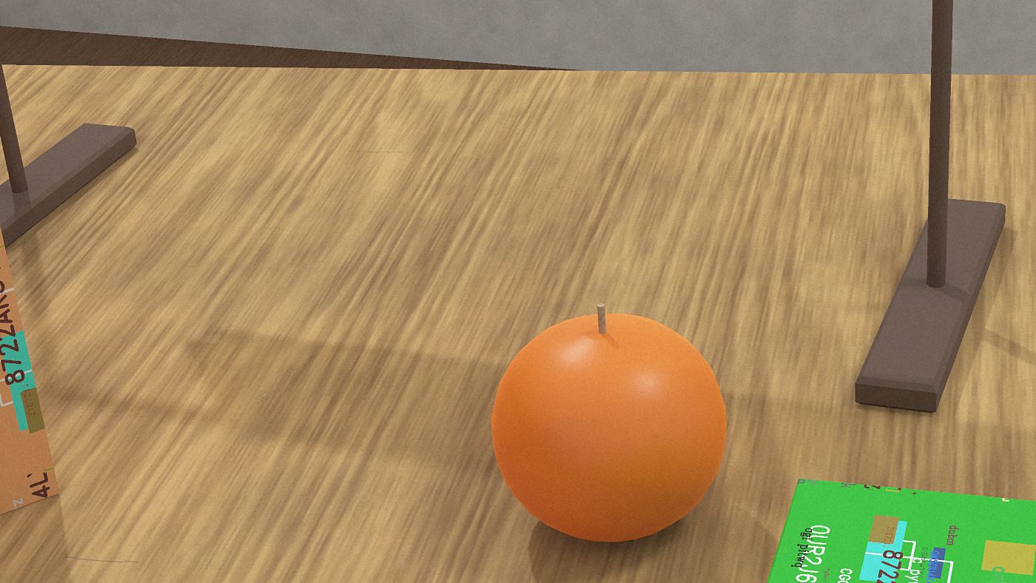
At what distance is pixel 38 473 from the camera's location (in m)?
0.723

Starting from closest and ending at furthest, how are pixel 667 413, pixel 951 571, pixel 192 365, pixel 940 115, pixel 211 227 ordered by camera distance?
pixel 951 571
pixel 667 413
pixel 940 115
pixel 192 365
pixel 211 227

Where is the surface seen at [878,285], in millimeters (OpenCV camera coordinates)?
(149, -2, 823)

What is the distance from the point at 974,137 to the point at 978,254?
5.71 inches

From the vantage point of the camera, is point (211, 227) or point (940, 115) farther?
point (211, 227)

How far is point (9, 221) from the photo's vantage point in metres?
0.919

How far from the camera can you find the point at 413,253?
2.896 feet

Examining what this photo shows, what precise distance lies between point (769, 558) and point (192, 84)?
0.535 meters

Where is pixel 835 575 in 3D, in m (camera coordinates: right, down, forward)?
(0.090, 0.080, 0.566)

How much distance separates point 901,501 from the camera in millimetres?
595

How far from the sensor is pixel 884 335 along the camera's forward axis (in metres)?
0.763

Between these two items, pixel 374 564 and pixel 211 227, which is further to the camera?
pixel 211 227

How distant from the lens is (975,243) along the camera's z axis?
2.704 feet

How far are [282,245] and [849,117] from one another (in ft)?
0.943

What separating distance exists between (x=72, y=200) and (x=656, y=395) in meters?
0.421

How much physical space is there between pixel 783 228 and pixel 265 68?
35.2 cm

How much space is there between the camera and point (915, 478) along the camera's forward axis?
0.697m

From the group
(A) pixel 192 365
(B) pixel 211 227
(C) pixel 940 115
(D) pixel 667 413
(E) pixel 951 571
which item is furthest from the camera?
(B) pixel 211 227

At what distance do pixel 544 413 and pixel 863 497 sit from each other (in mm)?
107

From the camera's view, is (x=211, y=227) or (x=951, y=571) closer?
(x=951, y=571)

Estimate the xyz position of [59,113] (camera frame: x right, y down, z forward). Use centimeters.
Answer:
(-24.4, -9.5, 106.2)

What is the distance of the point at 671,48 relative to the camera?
10.819ft

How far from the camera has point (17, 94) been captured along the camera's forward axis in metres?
1.092
